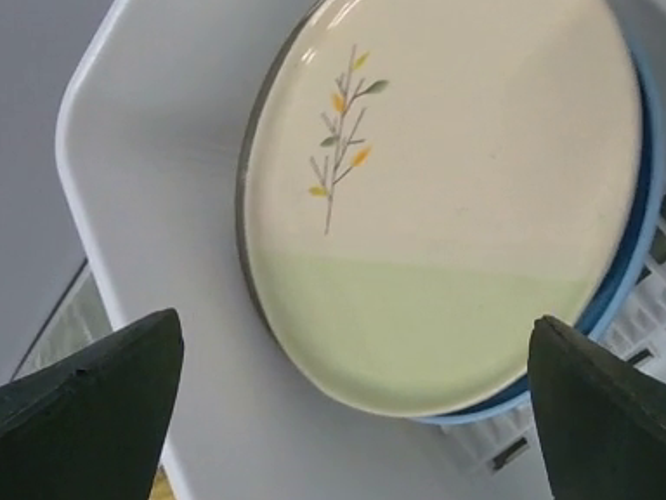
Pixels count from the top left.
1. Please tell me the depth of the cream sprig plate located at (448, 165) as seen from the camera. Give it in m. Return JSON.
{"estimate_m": 0.288}
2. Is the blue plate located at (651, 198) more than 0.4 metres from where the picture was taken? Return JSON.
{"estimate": false}
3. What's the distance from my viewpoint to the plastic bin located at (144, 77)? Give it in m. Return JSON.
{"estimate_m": 0.381}
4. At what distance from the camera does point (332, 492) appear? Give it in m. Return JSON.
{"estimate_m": 0.318}
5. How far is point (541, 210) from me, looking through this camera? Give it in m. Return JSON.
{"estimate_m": 0.254}
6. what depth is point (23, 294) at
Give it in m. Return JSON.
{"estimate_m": 0.696}
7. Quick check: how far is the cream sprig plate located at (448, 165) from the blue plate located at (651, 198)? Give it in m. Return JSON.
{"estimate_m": 0.087}
